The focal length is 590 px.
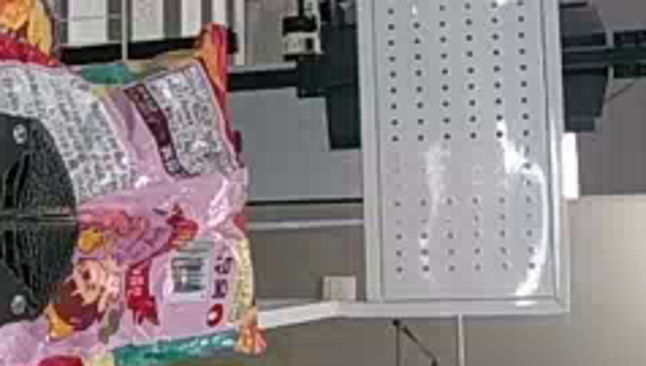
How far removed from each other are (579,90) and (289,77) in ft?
2.419

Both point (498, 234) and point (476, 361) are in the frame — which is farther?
point (476, 361)

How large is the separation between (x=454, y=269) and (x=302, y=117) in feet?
5.925

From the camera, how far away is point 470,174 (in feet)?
1.922

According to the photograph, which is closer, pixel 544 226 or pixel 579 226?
pixel 544 226

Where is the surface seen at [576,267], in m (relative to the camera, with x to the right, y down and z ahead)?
(0.908, 0.306, 2.183)

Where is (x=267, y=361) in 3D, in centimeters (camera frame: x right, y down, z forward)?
(-21.3, 67.9, 219.1)

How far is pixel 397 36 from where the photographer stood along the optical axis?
602 millimetres

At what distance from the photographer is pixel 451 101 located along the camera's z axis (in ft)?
1.949

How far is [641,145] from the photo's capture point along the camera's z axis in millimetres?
3081

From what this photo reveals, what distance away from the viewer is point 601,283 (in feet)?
7.117

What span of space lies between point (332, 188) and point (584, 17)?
1.059 metres

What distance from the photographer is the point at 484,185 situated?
584 millimetres

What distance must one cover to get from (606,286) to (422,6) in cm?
188.9

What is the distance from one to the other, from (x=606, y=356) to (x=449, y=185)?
1888 millimetres

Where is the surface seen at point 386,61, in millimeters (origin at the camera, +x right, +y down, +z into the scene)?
(62, -121, 600)

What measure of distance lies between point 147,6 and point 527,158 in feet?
12.812

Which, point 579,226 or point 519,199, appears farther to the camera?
point 579,226

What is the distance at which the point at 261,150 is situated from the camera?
232.5 cm

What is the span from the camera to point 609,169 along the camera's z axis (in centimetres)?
338.8

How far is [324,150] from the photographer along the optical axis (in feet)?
7.600
